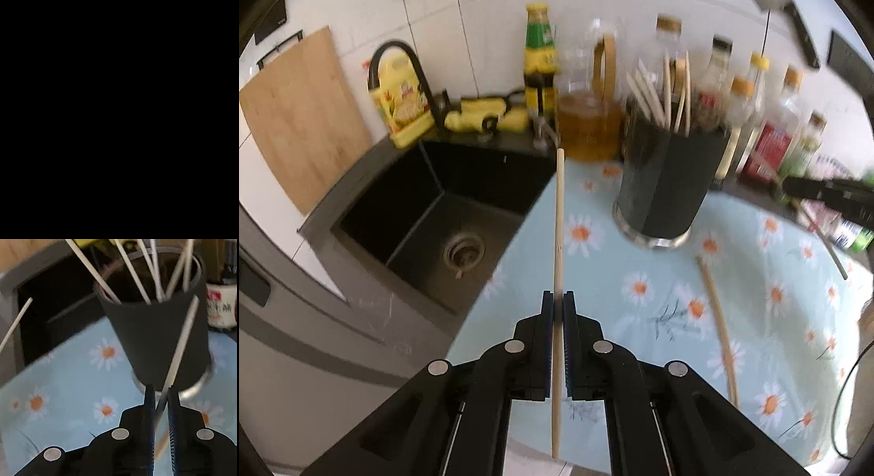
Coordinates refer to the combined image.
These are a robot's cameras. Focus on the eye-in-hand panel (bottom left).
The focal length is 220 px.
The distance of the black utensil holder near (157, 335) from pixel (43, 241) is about 68 cm.
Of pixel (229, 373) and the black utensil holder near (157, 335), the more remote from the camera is pixel (229, 373).
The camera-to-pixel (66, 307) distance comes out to 81 cm.
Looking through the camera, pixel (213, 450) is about 6 cm away.
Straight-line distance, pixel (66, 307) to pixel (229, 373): 68 cm.
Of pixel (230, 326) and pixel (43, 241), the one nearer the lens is pixel (230, 326).
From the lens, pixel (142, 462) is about 7 cm away.
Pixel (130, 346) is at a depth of 22 cm.
